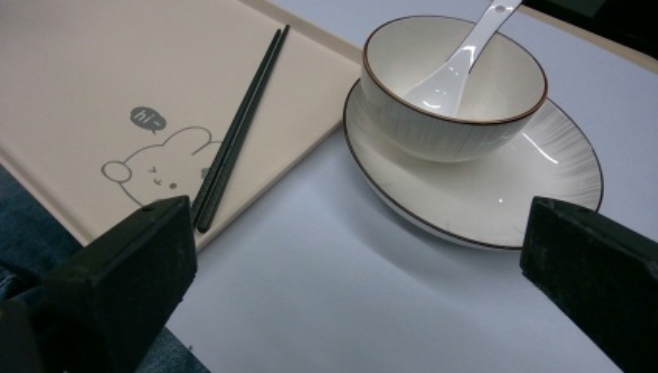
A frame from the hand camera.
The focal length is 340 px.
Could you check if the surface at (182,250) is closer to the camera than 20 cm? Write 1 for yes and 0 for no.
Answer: 1
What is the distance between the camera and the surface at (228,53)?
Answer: 30.8 cm.
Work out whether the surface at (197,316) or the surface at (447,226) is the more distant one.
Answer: The surface at (447,226).
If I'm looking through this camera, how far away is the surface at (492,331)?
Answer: 18.5 cm.
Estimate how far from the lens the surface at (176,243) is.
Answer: 7.9 cm.
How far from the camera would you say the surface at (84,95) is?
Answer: 25.8 cm.
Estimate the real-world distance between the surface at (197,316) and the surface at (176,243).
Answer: 11.4 cm.
